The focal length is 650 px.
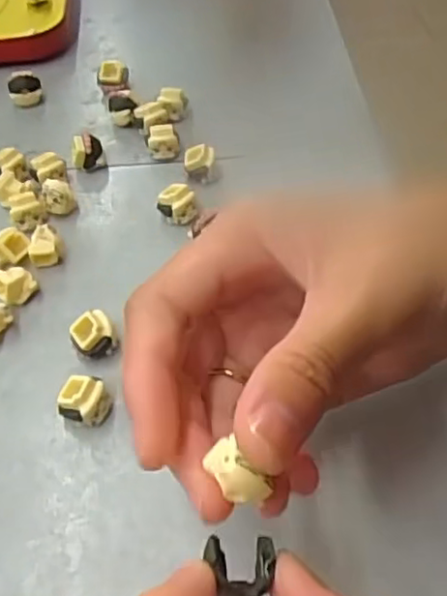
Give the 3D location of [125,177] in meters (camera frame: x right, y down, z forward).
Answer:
(-0.046, -0.057, 0.299)

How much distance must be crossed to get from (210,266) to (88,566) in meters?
0.098

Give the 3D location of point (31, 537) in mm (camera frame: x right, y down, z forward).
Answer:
(-59, 73, 202)

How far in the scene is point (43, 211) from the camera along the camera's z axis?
0.898 feet

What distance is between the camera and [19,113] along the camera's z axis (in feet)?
1.079

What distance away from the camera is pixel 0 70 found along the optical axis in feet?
1.145

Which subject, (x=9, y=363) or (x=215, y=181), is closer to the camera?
(x=9, y=363)

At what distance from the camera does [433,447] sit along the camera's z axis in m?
0.220

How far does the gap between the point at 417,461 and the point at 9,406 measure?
141 millimetres

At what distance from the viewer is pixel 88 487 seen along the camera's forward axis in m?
0.211

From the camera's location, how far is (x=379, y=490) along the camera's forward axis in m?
0.211

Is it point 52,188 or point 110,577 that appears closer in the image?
point 110,577

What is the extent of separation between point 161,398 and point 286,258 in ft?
0.176

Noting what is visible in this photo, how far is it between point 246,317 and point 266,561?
0.247ft

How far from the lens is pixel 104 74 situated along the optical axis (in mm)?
327

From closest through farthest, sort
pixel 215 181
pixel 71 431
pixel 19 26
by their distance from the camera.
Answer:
pixel 71 431
pixel 215 181
pixel 19 26

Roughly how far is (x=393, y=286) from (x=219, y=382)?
6.0 centimetres

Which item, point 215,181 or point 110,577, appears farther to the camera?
point 215,181

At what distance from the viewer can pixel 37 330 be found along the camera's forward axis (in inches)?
9.80

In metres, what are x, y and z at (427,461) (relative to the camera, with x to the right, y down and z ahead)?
(0.067, 0.053, 0.217)

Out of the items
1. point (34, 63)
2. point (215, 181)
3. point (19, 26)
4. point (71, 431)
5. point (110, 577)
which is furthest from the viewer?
point (19, 26)

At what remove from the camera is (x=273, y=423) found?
14.1 centimetres

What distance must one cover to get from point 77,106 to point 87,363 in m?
0.157
